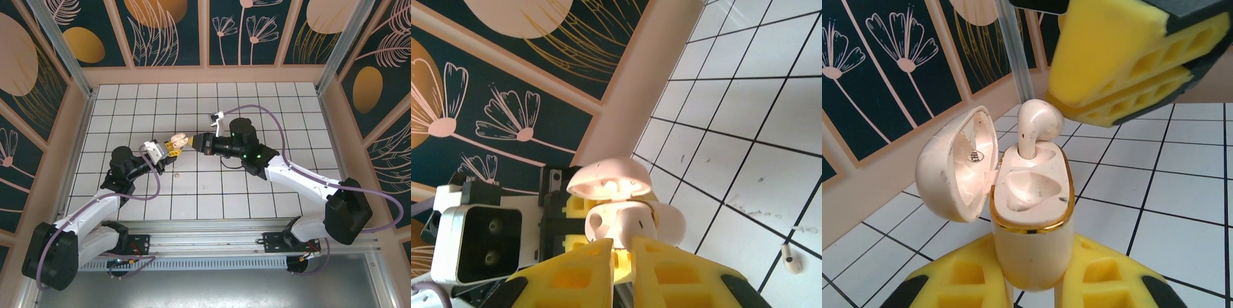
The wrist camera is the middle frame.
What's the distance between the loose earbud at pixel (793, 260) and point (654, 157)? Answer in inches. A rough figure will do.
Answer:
13 inches
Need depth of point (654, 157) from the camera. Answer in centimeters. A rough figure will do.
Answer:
56 centimeters
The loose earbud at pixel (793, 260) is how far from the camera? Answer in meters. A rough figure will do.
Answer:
0.26 meters
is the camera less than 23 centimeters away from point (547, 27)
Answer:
no
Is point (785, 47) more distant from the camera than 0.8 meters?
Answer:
no
